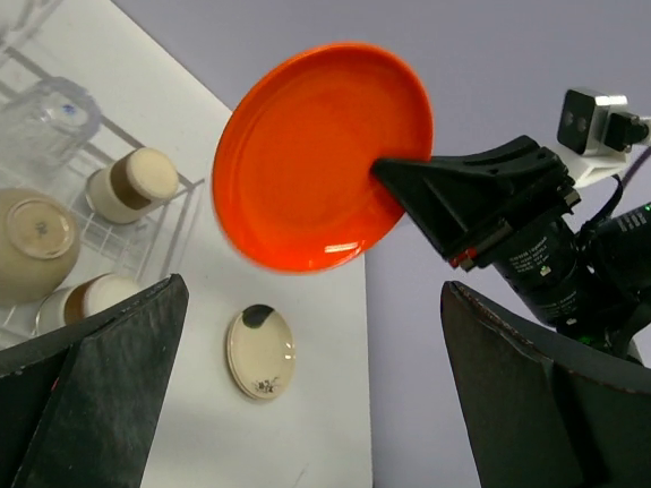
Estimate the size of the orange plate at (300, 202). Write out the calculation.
True size ≈ 14.6 cm
Edges: (267, 266), (373, 47)
Apparent size = √((373 - 267)² + (266 - 47)²) = 243 px
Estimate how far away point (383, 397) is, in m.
1.019
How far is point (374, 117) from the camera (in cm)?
28.1
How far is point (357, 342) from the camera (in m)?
1.027
